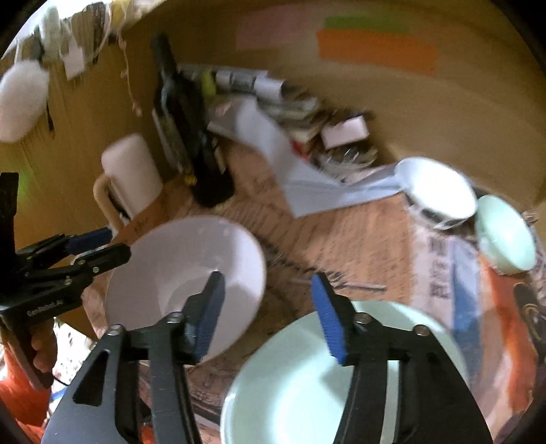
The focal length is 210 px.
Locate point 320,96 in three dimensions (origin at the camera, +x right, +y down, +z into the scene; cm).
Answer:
(9.9, -24.4, 33.3)

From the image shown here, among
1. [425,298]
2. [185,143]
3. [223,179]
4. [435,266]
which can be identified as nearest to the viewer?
[425,298]

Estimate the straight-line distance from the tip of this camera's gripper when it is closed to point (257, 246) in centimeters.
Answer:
5.8

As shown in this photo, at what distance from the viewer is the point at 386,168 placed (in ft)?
0.947

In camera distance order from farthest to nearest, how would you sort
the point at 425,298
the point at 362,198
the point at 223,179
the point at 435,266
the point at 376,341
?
1. the point at 223,179
2. the point at 362,198
3. the point at 435,266
4. the point at 425,298
5. the point at 376,341

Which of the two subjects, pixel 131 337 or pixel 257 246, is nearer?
pixel 131 337

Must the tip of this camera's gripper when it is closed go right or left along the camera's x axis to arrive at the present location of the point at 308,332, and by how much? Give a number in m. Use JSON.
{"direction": "right", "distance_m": 0.030}

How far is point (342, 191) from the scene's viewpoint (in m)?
0.303

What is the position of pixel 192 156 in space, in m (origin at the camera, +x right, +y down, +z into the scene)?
(-0.107, -0.100, 0.276)

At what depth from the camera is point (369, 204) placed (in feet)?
0.929

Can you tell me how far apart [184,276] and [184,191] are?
0.192m

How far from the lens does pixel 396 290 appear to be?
183 mm

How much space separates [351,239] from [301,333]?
14.4 cm

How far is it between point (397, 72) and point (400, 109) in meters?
0.066

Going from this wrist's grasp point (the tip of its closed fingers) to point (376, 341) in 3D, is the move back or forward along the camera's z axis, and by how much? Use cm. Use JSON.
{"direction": "back", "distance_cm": 6.9}

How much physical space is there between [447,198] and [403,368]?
1.066 feet

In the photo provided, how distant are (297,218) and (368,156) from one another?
0.533ft

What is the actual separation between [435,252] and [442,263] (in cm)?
1.9

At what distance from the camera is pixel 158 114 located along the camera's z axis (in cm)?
24.0

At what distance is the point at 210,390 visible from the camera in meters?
0.137

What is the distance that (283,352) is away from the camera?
5.32 inches

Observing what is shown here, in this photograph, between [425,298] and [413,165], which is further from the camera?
[413,165]

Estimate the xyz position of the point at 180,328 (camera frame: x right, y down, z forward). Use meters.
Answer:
(-0.034, 0.039, 0.070)

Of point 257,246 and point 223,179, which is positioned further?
point 223,179

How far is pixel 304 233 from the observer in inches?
10.35

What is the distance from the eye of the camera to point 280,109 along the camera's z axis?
0.278 m

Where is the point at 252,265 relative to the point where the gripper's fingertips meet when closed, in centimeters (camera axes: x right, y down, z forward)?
(-1.4, -0.3, 4.9)
